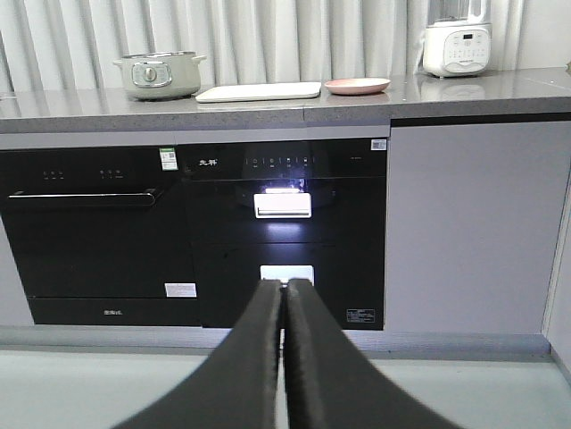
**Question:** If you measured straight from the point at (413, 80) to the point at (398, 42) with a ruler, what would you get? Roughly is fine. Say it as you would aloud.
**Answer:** twenty-four centimetres

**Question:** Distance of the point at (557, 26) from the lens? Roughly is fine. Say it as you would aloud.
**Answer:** one hundred sixty centimetres

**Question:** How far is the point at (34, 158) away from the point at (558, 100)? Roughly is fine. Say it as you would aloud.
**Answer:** one hundred forty-one centimetres

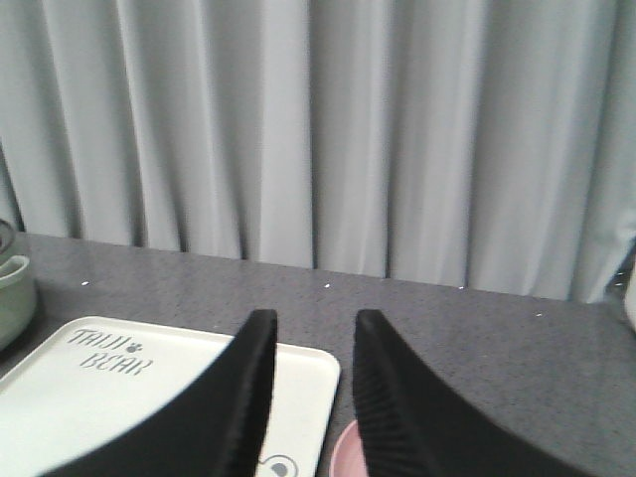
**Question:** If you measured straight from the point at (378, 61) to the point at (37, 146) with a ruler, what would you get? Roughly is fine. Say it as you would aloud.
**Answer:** sixty-two centimetres

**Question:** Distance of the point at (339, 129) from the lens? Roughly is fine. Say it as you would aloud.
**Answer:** seventy-seven centimetres

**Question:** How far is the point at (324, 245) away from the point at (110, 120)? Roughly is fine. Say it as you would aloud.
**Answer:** forty-two centimetres

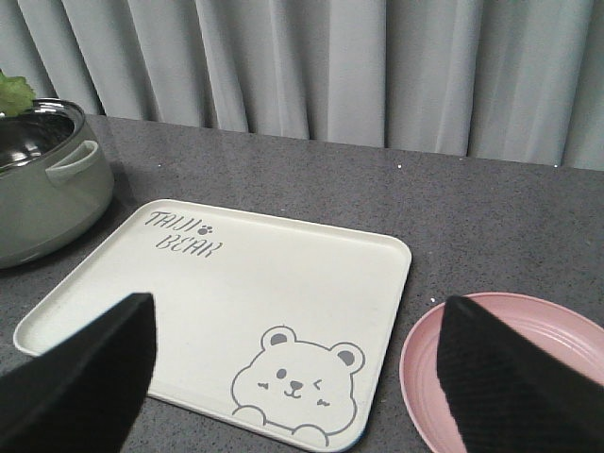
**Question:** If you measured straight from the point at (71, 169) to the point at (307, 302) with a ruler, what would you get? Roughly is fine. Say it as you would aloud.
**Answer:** thirty-one centimetres

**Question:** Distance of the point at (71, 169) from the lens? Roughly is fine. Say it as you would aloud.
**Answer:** fifty-five centimetres

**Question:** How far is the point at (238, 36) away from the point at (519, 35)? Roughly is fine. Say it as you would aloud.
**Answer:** forty-two centimetres

